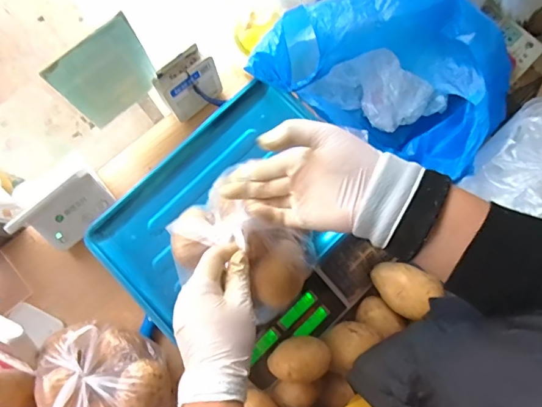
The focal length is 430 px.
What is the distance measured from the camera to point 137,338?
0.587 m

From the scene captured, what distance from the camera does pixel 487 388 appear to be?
25.4cm

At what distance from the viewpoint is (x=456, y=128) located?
22.75 inches

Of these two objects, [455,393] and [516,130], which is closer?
[455,393]

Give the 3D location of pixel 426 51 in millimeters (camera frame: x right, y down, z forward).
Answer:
(211, -206, 584)

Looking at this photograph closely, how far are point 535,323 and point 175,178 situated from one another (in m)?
0.457

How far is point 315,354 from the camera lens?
1.803 ft

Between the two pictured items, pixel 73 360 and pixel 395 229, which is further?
pixel 73 360

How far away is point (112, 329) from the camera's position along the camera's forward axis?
58.6cm

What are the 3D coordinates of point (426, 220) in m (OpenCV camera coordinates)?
(0.118, 0.013, 0.329)

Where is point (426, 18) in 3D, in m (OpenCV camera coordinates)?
(0.200, -0.237, 0.554)

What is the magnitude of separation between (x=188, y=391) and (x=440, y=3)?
1.725ft

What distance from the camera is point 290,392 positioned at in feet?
1.903

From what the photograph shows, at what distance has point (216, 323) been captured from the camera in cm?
36.7

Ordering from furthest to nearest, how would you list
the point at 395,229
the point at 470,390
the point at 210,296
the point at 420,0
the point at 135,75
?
the point at 135,75 > the point at 420,0 > the point at 210,296 > the point at 395,229 > the point at 470,390

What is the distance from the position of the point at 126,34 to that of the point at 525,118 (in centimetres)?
51.1

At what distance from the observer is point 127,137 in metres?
1.481

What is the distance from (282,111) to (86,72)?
0.829ft

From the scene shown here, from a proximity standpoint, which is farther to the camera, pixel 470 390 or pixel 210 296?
pixel 210 296

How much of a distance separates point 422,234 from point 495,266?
0.069 m

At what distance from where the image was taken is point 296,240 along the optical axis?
0.492 metres

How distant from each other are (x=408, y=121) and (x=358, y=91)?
0.302 ft

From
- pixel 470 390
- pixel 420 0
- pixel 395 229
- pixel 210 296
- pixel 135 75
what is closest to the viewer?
pixel 470 390
